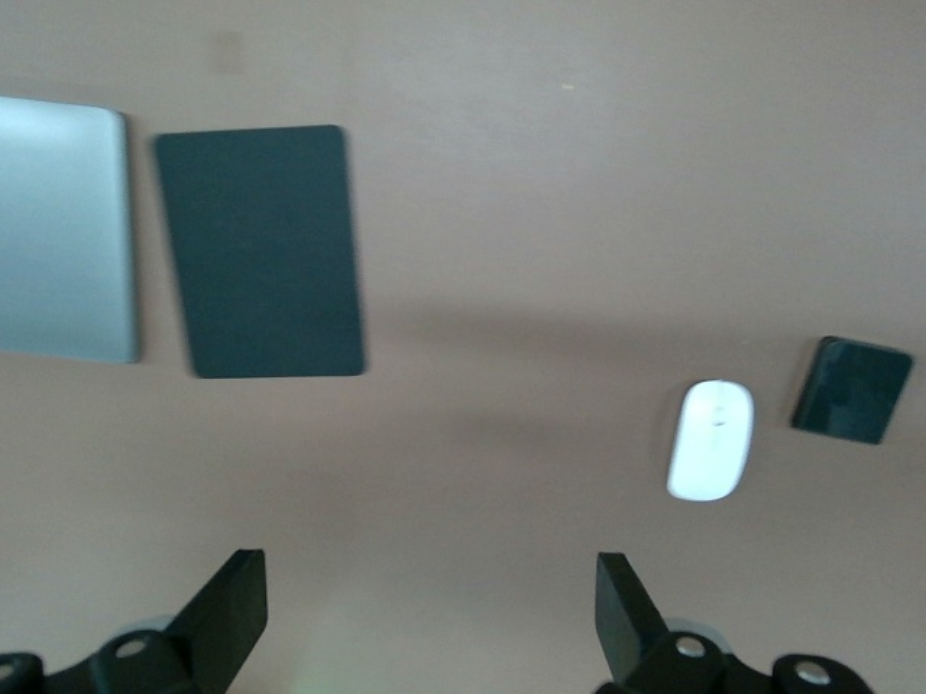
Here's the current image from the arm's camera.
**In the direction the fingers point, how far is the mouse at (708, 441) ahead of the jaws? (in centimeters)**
Still 31.6 centimeters.

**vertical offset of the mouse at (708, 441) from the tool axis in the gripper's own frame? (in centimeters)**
Move 4.2 centimeters down.

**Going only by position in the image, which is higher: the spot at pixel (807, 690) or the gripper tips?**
In the image, the gripper tips appear higher than the spot at pixel (807, 690).

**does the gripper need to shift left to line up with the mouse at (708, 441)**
no

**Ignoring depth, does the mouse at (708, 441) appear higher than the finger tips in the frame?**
Yes.

